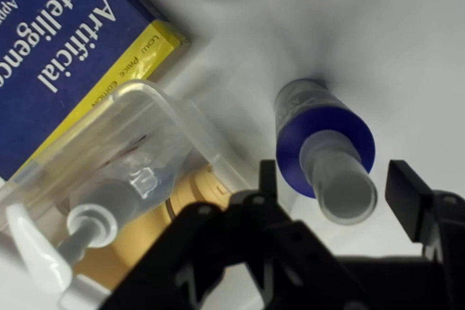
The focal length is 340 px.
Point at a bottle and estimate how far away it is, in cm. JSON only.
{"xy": [324, 140], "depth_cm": 15.6}
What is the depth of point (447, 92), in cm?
29.3
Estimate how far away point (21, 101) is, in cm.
25.7
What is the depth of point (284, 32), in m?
0.280
